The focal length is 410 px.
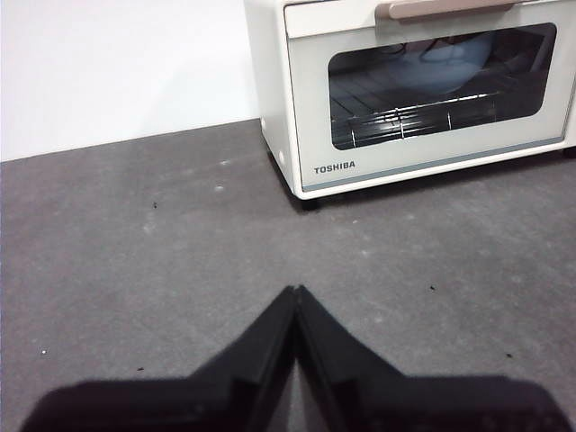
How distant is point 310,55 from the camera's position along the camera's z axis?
1.096 feet

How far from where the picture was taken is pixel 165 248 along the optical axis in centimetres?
40.0

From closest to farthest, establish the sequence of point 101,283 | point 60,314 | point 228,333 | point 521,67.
point 228,333 < point 60,314 < point 101,283 < point 521,67

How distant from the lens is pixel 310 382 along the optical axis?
0.321ft

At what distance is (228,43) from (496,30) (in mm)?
421

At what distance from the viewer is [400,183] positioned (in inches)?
18.57

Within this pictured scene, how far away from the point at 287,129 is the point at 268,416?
0.313m

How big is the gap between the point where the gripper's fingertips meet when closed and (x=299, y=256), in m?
0.245

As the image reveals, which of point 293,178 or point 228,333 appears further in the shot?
point 293,178

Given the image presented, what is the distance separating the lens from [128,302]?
0.336 metres

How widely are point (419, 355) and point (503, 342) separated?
0.183 ft

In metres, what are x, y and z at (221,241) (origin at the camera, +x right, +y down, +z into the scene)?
(-0.072, 0.025, 0.402)

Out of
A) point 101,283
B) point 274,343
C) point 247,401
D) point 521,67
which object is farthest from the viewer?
point 521,67

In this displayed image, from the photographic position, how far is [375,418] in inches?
2.02

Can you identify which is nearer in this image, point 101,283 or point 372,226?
point 101,283

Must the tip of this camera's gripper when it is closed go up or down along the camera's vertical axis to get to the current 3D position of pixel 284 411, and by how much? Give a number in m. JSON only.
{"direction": "down", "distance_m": 0.018}

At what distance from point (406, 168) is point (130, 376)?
0.310 metres

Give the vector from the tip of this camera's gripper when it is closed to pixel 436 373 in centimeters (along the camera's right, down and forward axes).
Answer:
(8.6, 6.7, 12.8)

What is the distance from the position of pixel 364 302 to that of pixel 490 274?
10.5 cm

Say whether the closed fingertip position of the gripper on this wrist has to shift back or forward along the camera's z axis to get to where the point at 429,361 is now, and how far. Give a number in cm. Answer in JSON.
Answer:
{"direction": "forward", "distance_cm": 13.6}

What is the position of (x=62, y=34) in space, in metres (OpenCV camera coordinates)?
(-0.335, -0.263, 0.592)

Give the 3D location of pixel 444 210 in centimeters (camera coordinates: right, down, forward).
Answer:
(15.0, -0.7, 41.2)

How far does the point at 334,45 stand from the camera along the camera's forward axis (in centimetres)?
33.3

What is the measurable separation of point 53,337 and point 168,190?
239mm

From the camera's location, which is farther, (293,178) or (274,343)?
(293,178)

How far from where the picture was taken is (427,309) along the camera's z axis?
0.977ft

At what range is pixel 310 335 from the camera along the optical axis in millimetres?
95
